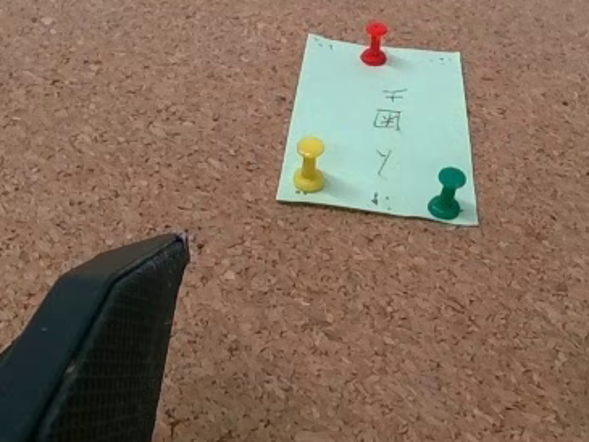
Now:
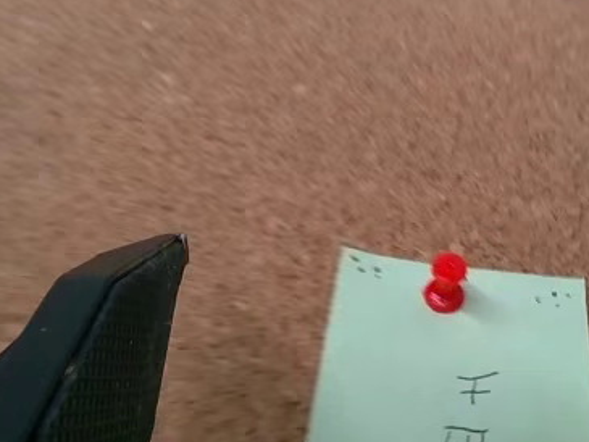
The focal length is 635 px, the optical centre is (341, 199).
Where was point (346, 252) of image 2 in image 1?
[310, 36]
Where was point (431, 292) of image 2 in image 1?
[365, 56]
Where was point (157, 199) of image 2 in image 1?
[181, 11]
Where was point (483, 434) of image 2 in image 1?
[399, 112]
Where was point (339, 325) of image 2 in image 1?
[308, 68]
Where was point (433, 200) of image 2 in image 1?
[364, 19]
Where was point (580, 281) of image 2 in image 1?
[457, 54]
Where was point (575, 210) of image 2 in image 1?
[455, 26]
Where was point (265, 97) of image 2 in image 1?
out of view
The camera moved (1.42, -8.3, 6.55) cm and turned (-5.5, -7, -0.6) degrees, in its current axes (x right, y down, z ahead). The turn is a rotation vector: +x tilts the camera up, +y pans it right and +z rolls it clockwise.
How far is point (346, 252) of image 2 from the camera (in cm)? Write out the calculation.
In image 1: (310, 36)
Lens distortion: small
Without the rotation = (310, 36) rotated by (5.5, 7, 0.6) degrees = (390, -31)
Shift in y = -31 - 252 = -283 px
Pixels from centre = -31 - 199 = -230 px
Depth = (focal length * move down - pixels from centre * move ahead) / shift = (635 * (-8.3) - (-230) * 6.55) / (-283) = (-5270.5 - (-1506.5)) / (-283) = -3764 / (-283) = 13.3 cm
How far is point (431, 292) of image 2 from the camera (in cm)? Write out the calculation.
In image 1: (365, 56)
Lens distortion: small
Without the rotation = (365, 56) rotated by (5.5, 7, 0.6) degrees = (447, -11)
Shift in y = -11 - 292 = -303 px
Pixels from centre = -11 - 199 = -210 px
Depth = (focal length * move down - pixels from centre * move ahead) / shift = (635 * (-8.3) - (-210) * 6.55) / (-303) = (-5270.5 - (-1375.5)) / (-303) = -3895 / (-303) = 12.9 cm
